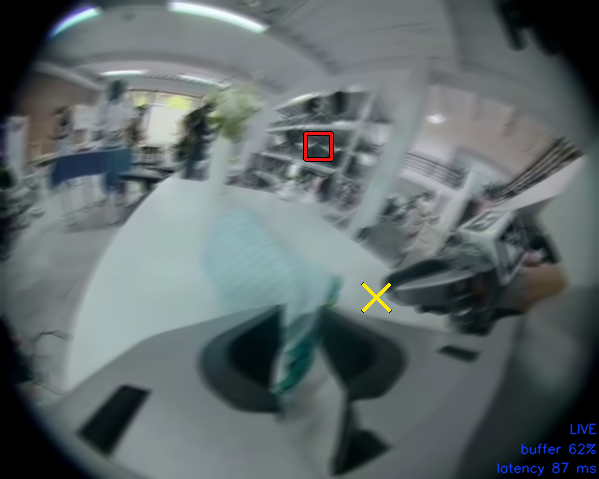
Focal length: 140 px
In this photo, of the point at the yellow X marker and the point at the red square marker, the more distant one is the point at the red square marker.
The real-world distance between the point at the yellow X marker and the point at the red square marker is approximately 173 cm.
